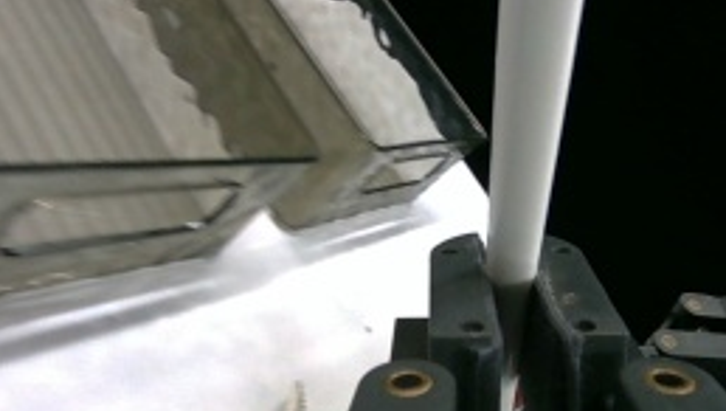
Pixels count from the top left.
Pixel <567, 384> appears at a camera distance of 75 millimetres.
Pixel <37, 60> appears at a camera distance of 305 millimetres.
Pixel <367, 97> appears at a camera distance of 475 millimetres.
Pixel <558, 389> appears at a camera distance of 77 millimetres.
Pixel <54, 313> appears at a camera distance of 235 millimetres.
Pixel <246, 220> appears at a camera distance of 284 millimetres.
